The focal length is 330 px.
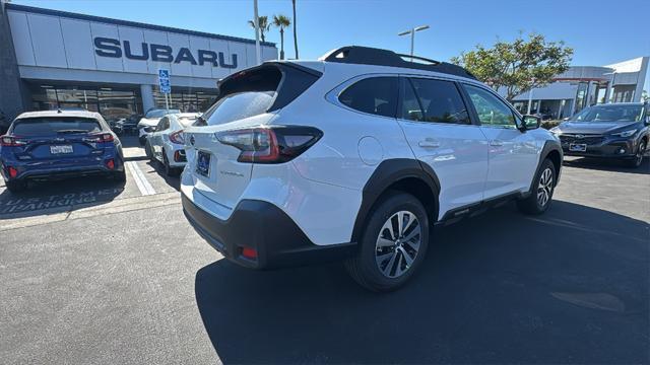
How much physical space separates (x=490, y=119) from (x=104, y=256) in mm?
4499

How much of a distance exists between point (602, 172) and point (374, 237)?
28.0ft

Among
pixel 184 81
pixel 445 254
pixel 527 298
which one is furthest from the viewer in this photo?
pixel 184 81

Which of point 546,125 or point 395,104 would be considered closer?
point 395,104

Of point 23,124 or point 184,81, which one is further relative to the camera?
point 184,81

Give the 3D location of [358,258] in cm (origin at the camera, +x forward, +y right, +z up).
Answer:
(246, 25, -57)

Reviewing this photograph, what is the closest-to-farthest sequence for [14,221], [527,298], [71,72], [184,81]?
[527,298] → [14,221] → [71,72] → [184,81]

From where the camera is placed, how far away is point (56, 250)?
3623 millimetres

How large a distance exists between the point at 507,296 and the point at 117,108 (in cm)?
2714

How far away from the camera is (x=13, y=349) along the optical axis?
214 centimetres

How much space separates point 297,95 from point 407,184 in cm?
123

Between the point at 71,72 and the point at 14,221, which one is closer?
the point at 14,221

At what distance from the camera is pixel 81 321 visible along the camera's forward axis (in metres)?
2.41

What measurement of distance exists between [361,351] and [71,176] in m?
6.04

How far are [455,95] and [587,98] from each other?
50373 mm

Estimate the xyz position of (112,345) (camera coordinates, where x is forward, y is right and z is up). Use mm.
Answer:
(2168, -1415, -1084)

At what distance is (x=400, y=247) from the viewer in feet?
9.00

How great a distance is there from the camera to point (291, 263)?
215cm

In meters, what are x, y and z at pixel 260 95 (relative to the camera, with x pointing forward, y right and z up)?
(2.46, -0.49, 0.65)

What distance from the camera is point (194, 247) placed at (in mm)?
3684

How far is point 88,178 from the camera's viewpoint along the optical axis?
7.24 metres

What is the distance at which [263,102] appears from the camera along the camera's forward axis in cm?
232

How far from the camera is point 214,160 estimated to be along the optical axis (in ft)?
8.10
